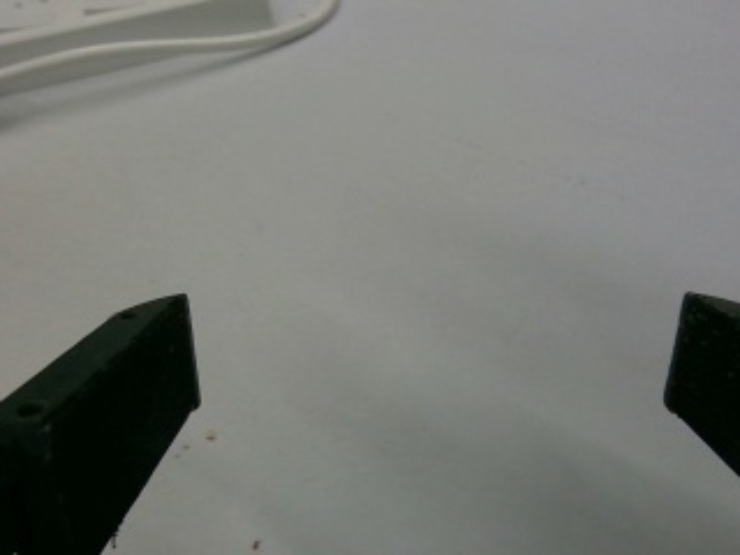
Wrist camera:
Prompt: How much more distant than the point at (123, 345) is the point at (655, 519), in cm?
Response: 3.5

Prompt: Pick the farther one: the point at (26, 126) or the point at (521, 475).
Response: point at (26, 126)

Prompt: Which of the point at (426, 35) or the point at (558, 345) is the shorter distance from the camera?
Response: point at (558, 345)

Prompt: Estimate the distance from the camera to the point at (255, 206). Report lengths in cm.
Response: 18.8

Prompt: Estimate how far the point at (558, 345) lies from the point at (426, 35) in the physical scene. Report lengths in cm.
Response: 18.8

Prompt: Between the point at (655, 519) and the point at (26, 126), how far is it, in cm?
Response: 29.0

